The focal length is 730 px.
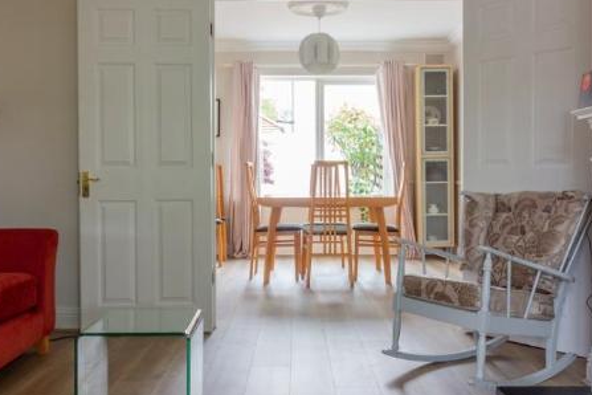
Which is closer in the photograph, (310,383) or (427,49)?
(310,383)

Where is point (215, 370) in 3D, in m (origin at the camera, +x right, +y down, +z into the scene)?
(-0.38, 0.82, 3.50)

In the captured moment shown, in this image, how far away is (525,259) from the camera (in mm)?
3506

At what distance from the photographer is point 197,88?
438 cm

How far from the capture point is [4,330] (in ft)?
10.6

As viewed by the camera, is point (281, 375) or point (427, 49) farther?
point (427, 49)

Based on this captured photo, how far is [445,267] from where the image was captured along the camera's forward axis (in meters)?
7.39

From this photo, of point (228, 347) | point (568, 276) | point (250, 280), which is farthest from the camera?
point (250, 280)

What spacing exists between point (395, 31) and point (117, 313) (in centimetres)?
576

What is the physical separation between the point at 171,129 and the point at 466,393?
2290 mm

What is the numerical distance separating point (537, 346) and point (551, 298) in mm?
705

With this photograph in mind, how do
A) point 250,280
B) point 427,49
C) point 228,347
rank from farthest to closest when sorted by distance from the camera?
1. point 427,49
2. point 250,280
3. point 228,347

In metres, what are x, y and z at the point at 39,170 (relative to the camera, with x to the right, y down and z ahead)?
(-1.58, -0.17, 4.53)

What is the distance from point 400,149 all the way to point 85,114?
478 centimetres

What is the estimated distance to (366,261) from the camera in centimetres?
777

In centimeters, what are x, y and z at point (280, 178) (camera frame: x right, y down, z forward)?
(-19, -23, 883)

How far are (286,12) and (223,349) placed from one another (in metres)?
4.10

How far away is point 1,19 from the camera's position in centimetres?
452

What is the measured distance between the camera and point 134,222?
14.3 feet

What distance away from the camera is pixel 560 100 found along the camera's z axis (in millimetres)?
3863

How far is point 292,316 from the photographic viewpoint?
4859 millimetres

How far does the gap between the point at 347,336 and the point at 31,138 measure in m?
2.28

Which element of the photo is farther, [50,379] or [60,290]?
[60,290]
